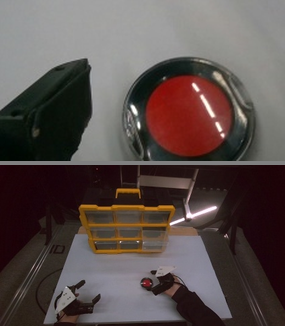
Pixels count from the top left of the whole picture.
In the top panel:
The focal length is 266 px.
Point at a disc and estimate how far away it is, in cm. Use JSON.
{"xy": [189, 117], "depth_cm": 12.2}
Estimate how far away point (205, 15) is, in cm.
17.1
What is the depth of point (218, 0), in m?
0.18
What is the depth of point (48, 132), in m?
0.07
